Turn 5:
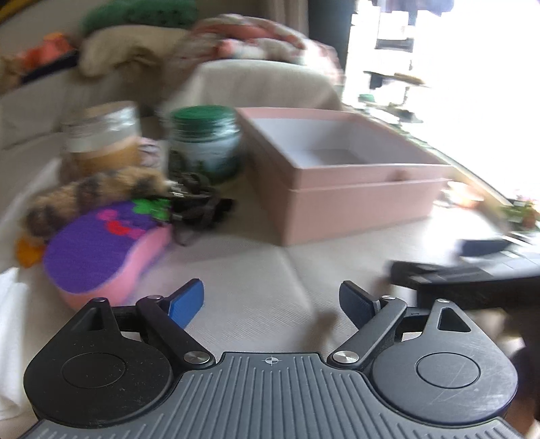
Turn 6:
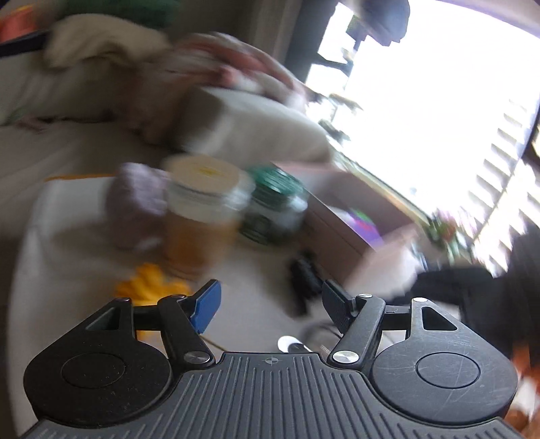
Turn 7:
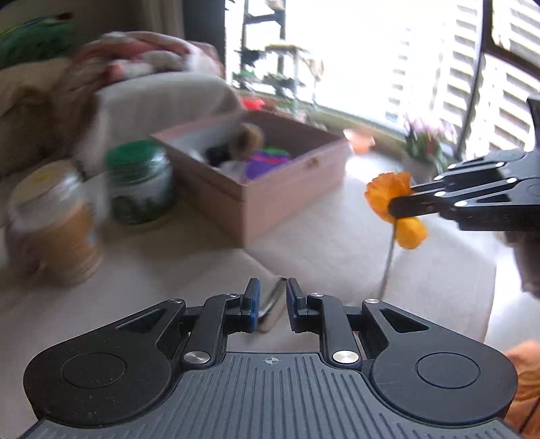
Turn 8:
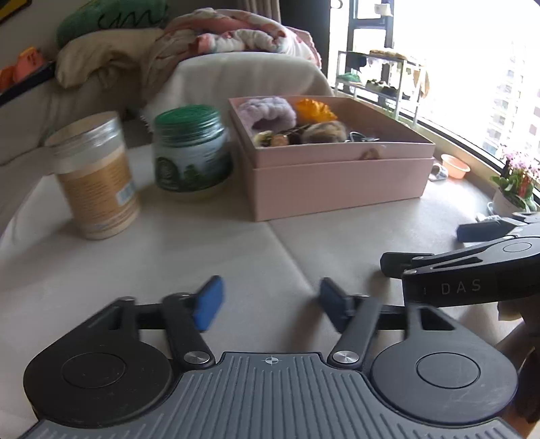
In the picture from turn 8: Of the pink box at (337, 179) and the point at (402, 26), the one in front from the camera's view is the pink box at (337, 179).
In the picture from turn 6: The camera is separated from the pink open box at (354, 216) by 386 mm.
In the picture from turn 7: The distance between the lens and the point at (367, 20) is 1631 mm.
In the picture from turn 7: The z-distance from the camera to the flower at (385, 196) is 197 mm.
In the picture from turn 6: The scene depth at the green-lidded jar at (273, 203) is 272 mm.
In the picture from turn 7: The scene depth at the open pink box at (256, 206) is 231 mm.
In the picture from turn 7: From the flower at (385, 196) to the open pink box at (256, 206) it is 114 mm.
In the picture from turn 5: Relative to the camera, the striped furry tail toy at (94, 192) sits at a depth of 150 mm.
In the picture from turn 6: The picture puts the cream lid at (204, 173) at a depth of 200 mm.
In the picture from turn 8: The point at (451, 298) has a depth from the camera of 108 mm.
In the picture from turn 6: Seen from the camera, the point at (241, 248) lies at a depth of 293 mm.
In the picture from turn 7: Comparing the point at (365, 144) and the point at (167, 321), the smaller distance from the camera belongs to the point at (167, 321).
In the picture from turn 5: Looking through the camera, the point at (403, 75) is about 1693 mm away.
